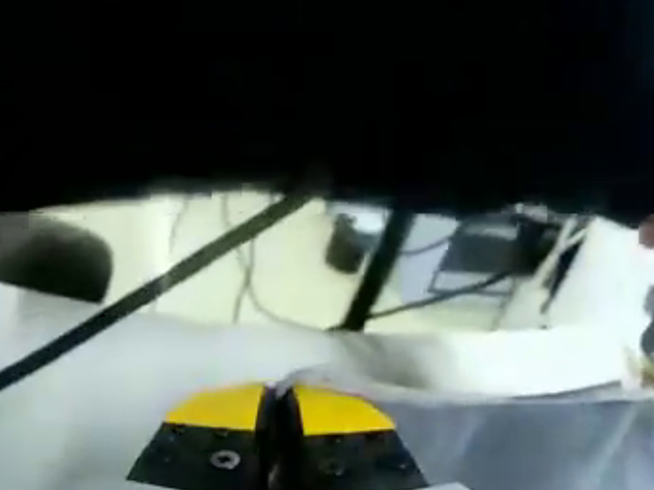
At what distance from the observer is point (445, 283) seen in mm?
2139

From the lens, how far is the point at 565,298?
2335 mm

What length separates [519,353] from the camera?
1.166 ft

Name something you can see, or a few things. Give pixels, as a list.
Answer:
- black cable [71,336]

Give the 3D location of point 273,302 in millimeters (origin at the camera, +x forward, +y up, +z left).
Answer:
(1759, -252, 228)

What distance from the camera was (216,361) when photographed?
214 millimetres

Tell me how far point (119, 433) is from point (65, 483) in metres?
0.036

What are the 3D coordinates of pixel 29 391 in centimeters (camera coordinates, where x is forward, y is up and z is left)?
(13.6, -7.0, 12.7)

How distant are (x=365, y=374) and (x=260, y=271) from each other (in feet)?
5.722

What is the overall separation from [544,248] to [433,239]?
915 mm

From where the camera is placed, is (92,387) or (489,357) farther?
(489,357)

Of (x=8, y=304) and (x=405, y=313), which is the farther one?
(x=405, y=313)

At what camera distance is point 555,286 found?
7.902 ft

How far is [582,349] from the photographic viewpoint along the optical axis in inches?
16.45

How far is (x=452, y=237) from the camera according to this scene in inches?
78.50

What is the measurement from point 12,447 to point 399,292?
7.120 feet

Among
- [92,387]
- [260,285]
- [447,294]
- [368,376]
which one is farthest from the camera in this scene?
[447,294]

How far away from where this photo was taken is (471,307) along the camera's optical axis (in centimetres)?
236.2
